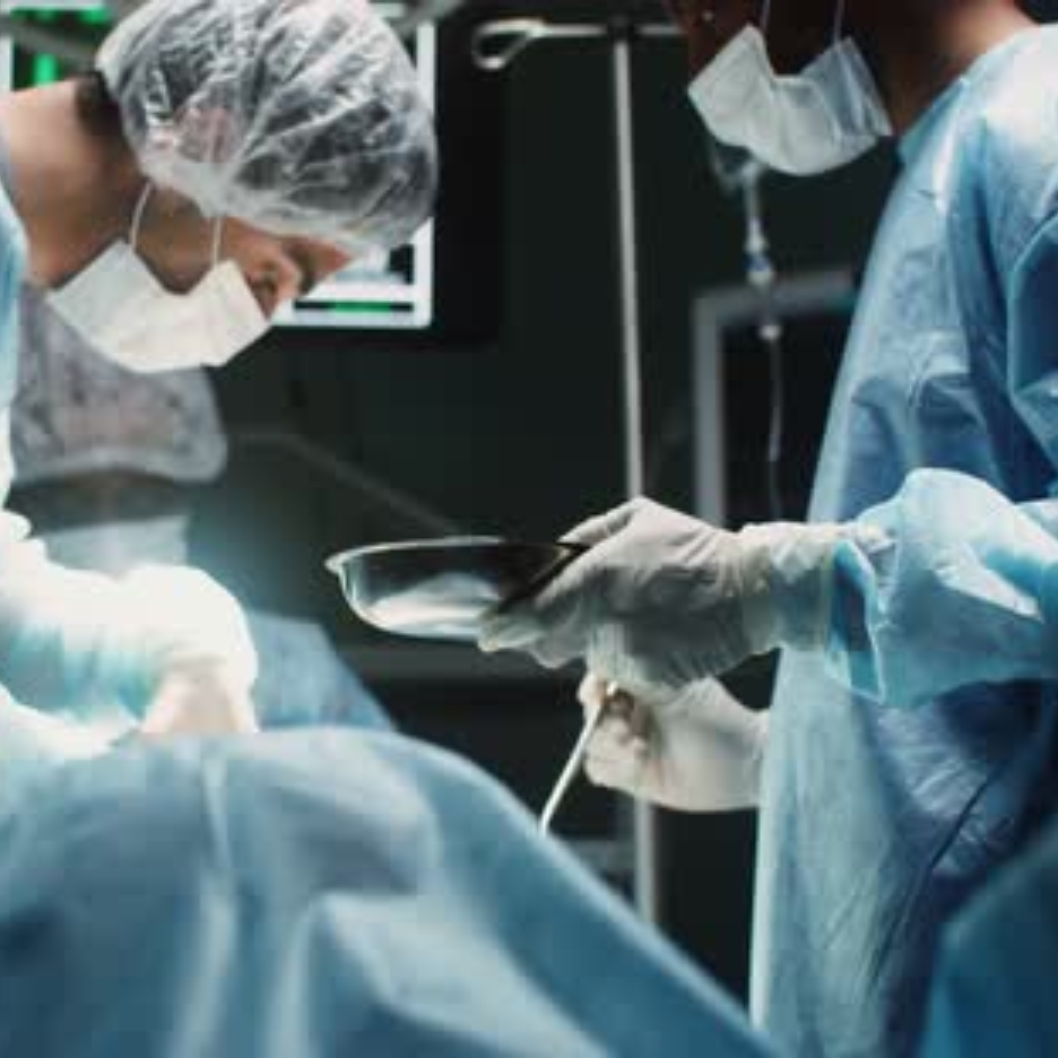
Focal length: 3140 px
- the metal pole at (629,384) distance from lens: 8.3 ft.
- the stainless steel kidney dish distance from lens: 6.4 ft.
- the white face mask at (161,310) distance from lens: 7.2 ft.
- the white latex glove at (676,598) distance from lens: 6.5 ft.
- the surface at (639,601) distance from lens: 6.5 ft.
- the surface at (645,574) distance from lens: 6.5 ft.
